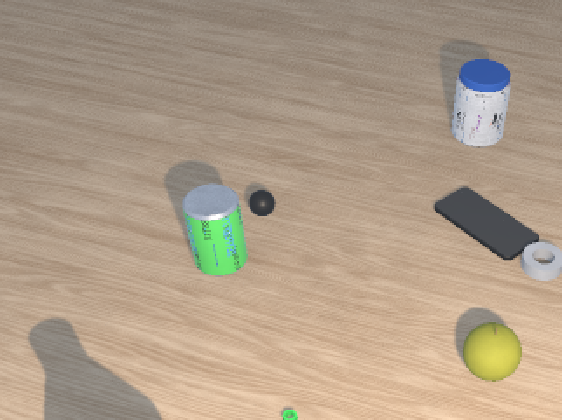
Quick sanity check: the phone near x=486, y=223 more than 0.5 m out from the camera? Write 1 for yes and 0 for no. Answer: 1
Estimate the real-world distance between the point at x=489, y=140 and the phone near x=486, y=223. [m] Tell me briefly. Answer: approx 0.21 m
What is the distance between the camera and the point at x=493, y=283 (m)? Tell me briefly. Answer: Roughly 1.03 m from the viewpoint.
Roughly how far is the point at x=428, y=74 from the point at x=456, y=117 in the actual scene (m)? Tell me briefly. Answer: approx 0.22 m
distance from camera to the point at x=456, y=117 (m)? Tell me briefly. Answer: It's about 1.27 m away.
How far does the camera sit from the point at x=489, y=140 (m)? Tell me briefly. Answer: Close to 1.26 m.
